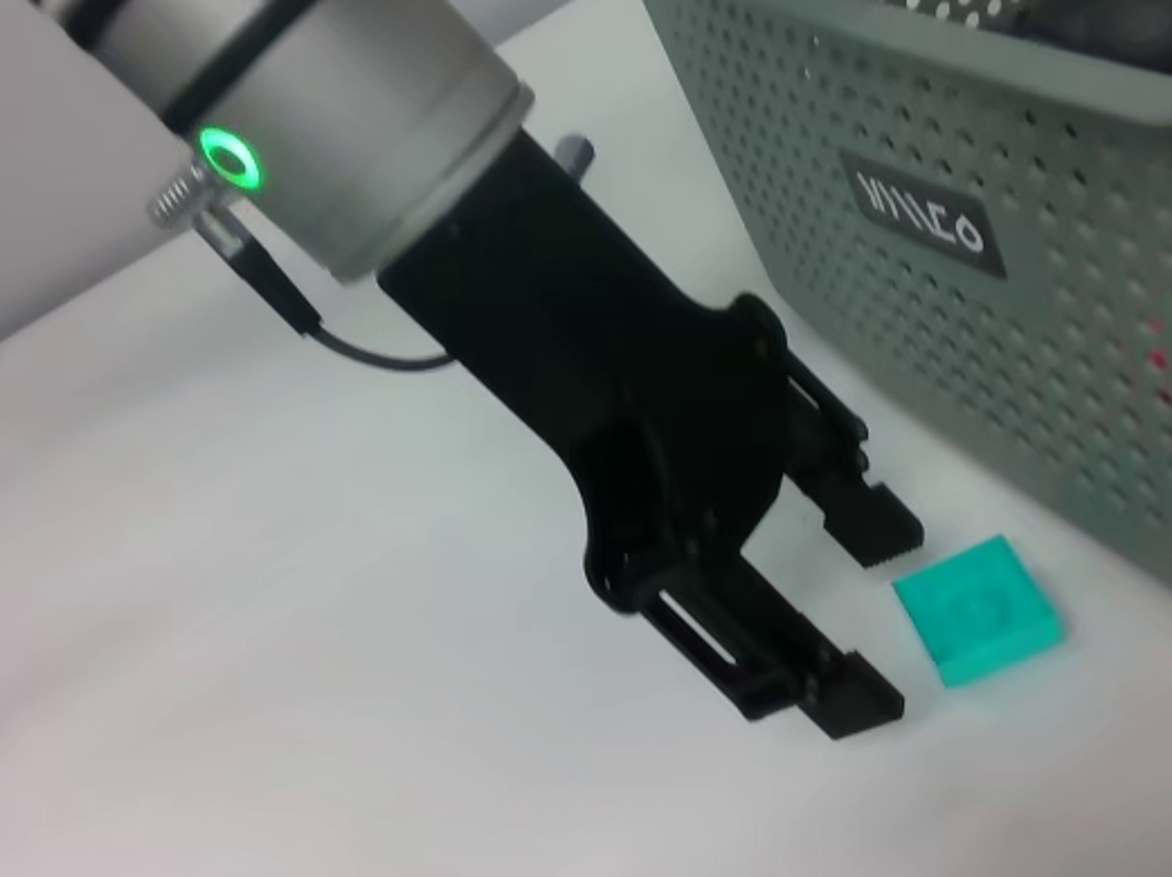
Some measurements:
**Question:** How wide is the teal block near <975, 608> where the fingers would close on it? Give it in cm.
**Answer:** 3.1cm.

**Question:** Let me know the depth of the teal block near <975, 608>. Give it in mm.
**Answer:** 334mm.

